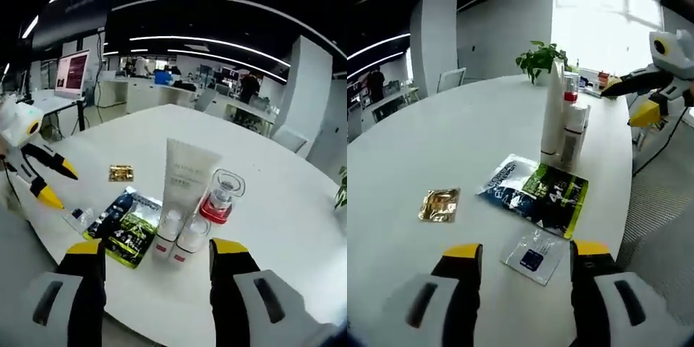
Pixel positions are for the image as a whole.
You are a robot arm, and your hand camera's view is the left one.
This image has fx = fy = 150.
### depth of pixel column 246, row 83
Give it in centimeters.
308.1 cm.

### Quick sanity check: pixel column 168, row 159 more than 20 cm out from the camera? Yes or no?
No.

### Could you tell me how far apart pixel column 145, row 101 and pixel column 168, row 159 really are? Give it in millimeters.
2755 mm.

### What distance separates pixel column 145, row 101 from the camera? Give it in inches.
100.5 in.

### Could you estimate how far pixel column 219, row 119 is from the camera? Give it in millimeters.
1001 mm.

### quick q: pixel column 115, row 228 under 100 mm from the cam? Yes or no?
No.

